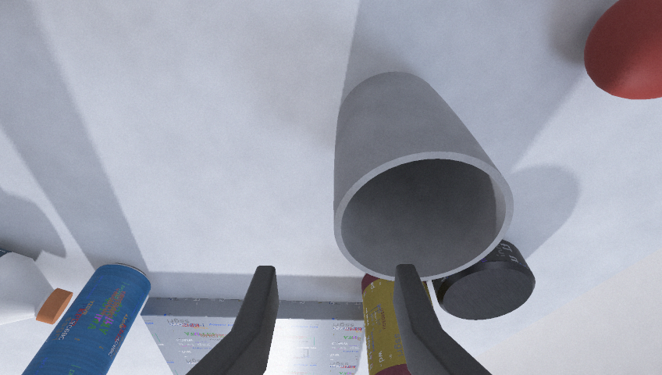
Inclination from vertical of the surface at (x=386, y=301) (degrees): 0
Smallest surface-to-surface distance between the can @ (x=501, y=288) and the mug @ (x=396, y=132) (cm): 7.0
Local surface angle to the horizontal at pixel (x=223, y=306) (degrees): 90
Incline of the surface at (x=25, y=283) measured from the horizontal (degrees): 90
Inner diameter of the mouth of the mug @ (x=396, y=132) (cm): 7.3
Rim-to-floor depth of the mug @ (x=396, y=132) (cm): 9.8
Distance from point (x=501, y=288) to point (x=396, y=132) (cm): 22.0
